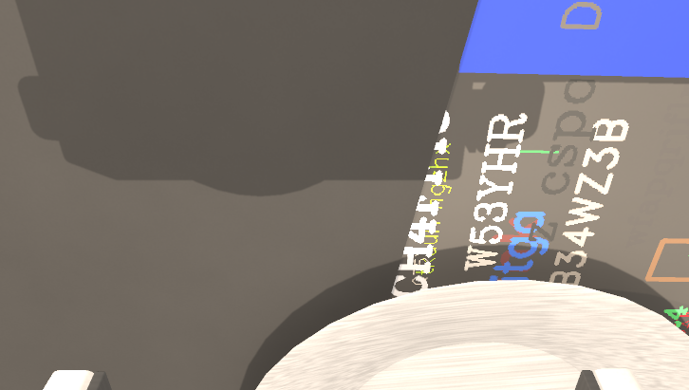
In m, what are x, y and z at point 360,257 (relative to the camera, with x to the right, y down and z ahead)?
(0.006, 0.024, 0.214)

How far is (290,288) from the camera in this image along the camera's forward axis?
222 mm

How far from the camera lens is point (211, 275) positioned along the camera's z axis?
0.716ft

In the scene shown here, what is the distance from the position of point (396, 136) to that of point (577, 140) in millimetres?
61

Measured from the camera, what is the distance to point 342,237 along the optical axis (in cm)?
20.9

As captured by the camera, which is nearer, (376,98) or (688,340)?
(376,98)

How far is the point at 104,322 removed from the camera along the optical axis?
23.1 cm

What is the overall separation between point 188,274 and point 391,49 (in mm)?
115

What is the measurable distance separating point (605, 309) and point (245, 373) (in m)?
0.150

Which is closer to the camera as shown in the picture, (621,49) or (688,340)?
(621,49)

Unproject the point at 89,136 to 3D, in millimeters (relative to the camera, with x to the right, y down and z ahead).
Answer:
(-83, -19, 187)

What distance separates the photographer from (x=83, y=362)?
9.61 inches

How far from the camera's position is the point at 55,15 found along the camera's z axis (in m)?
0.167

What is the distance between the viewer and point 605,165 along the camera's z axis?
0.193 metres

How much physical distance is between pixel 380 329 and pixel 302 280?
0.035 meters

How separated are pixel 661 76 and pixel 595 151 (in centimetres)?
3.0

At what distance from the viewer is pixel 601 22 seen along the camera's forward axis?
168 millimetres

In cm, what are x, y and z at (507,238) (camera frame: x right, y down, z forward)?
(6.1, 1.6, 21.0)

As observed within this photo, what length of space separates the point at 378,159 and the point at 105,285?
0.118m

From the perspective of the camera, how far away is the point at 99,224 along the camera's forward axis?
0.206 metres

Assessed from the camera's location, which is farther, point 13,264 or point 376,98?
point 13,264
